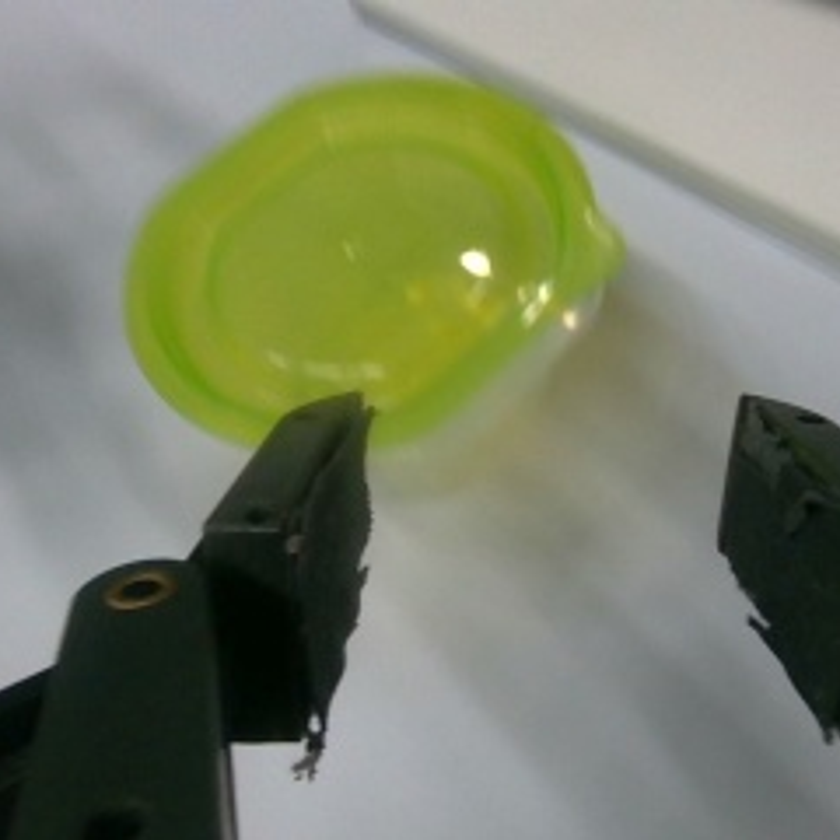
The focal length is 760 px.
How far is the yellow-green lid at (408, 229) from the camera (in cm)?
16.5
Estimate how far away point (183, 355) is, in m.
0.165
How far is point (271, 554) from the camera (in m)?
0.071
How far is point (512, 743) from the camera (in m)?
0.170
